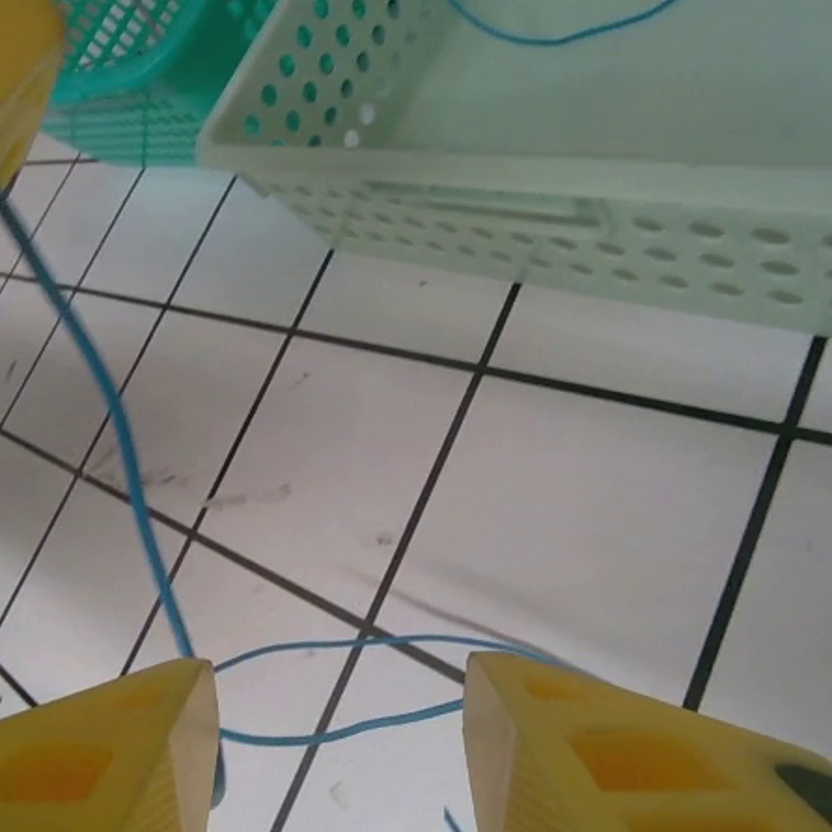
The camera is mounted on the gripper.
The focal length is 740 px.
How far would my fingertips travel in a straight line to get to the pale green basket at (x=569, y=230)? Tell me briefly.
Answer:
Roughly 16.1 cm.
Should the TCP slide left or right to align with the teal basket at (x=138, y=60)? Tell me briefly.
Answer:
Going by the photo, left.
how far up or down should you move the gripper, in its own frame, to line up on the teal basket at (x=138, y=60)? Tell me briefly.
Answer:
Approximately 7.1 cm up.
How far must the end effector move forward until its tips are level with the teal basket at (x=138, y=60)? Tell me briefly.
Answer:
Still 25.3 cm.
